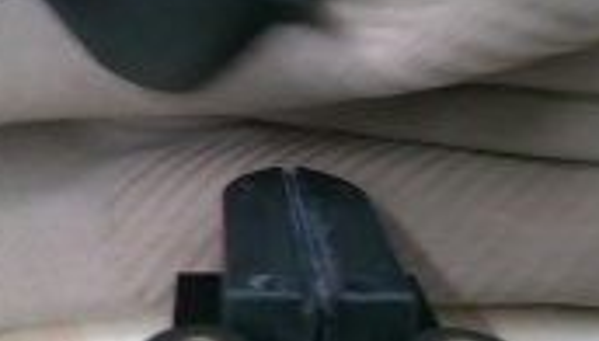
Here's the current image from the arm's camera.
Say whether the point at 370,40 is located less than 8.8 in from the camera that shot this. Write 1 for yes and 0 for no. 1
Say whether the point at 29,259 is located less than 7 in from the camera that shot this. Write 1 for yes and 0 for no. 1
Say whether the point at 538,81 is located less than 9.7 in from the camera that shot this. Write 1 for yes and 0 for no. 1
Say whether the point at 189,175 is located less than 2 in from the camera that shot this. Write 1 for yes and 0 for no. 0
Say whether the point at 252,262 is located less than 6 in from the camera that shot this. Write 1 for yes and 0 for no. 1
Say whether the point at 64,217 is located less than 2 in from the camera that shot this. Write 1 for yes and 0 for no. 0
